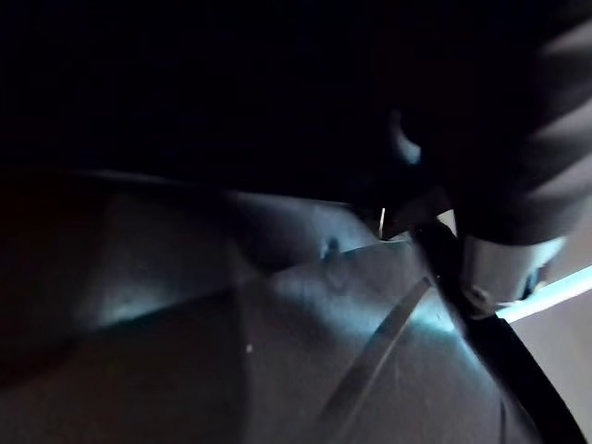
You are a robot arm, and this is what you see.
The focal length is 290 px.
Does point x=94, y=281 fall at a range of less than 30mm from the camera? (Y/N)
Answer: N.
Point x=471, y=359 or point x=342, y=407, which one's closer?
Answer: Point x=342, y=407.
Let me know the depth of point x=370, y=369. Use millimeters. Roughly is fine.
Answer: 107mm.
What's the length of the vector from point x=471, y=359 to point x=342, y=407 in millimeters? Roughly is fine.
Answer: 106mm.
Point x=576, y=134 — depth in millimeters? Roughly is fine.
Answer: 49mm.
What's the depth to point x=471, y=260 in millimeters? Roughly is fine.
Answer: 80mm.
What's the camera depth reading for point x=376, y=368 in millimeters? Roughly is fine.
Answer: 109mm.
